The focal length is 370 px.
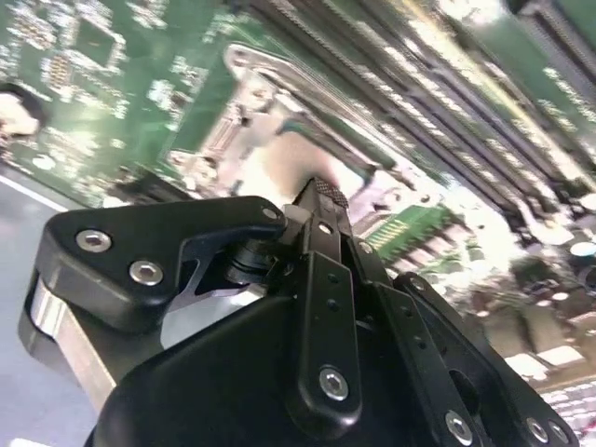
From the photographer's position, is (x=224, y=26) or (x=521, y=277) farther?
(x=521, y=277)

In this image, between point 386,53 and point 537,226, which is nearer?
point 386,53

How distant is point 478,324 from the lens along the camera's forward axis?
21.0cm

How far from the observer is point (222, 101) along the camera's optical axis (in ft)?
0.47

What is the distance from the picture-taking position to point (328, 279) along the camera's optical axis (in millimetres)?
94

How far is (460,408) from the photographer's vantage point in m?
0.07

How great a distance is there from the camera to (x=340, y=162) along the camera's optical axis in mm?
148

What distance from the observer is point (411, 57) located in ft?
0.40

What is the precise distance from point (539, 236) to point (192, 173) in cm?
14.7

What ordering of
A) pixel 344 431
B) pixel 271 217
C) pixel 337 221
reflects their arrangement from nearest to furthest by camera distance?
1. pixel 344 431
2. pixel 271 217
3. pixel 337 221

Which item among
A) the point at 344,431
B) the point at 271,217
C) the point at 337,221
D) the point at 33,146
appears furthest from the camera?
the point at 33,146

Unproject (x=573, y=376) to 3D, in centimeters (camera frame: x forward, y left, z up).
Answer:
(18.2, -13.8, -7.8)

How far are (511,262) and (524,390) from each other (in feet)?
0.34

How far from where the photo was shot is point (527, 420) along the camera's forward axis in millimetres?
81

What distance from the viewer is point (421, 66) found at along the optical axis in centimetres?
12.2

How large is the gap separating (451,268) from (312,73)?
12.0 centimetres

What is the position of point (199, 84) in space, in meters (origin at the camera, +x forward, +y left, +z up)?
(0.140, 0.037, 0.052)

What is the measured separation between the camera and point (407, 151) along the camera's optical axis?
0.15 m

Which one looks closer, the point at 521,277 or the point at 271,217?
the point at 271,217

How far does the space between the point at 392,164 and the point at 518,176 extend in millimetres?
50

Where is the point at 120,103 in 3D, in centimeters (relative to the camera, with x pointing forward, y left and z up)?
(15.1, 7.2, 4.8)

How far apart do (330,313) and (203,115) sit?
0.336 ft

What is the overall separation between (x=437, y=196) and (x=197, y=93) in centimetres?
10.8
